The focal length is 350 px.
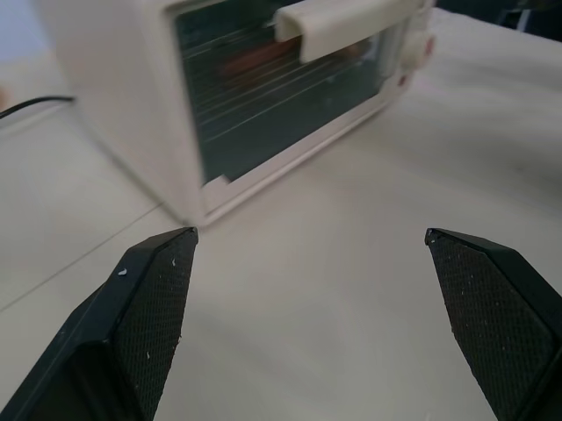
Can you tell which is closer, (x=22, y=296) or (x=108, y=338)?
(x=108, y=338)

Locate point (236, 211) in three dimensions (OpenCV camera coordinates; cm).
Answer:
(-4.0, 0.0, 31.3)

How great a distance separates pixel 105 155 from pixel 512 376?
0.384 m

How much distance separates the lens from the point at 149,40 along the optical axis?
0.179 m

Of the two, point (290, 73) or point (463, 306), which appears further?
point (290, 73)

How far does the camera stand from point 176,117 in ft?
0.711

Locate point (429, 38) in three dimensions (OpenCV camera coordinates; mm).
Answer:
(160, -188, 369)

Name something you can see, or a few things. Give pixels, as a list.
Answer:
- toaster oven (132, 97)

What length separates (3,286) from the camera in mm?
261

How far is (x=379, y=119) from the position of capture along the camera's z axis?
1.334 feet

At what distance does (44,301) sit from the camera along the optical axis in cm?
25.5

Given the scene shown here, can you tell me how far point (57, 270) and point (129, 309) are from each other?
0.855ft

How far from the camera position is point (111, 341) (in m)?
0.057

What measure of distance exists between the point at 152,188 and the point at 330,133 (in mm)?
178

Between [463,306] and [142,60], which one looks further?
[142,60]

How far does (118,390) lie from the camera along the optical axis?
0.199 feet

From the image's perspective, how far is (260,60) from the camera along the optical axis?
0.244 meters

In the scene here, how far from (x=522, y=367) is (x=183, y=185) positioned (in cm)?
23.0
